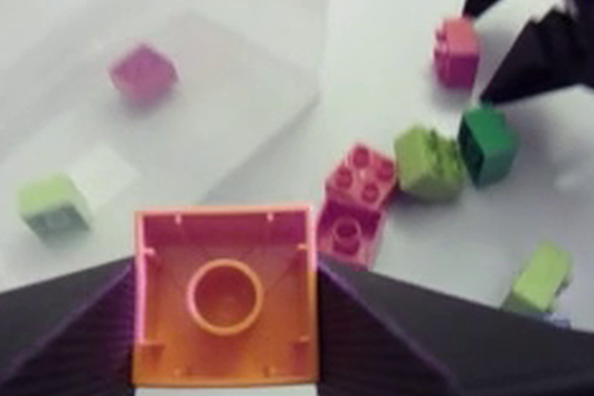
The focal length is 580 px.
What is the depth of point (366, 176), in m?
0.292
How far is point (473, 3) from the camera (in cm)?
34.6
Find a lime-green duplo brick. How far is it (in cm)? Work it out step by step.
Pixel: (427, 151)
Endpoints: (429, 128), (429, 199)
Apparent size = 199 − 128 = 71 px
Real size ≈ 3.6 cm
Depth = focal length × real size / apparent size = 580 × 3.6 / 71 = 29.4 cm
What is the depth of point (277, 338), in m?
0.096
